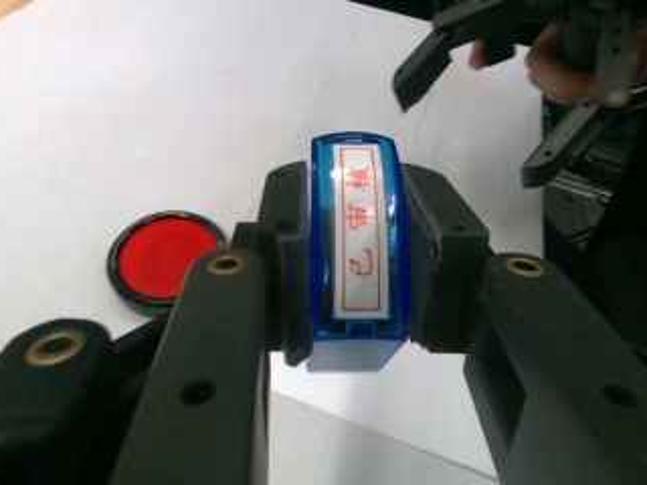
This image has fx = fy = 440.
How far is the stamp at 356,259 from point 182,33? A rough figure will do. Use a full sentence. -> Measured point to point, the stamp at 356,259 and point 182,33 are 41 centimetres apart.
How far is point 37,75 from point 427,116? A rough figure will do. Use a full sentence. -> Measured point to point, point 37,75 and point 427,116 are 33 centimetres apart.
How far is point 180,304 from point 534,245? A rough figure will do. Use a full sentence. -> Measured point to point, point 180,304 and point 534,245 are 30 centimetres apart.
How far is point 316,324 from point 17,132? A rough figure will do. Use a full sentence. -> Measured point to point, point 316,324 and point 17,132 are 32 centimetres apart.
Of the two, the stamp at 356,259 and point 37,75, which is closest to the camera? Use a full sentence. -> Weighing the stamp at 356,259 against point 37,75 for camera distance, the nearer is the stamp at 356,259.
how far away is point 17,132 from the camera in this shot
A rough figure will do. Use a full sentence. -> Point 17,132 appears at a camera distance of 31 centimetres.
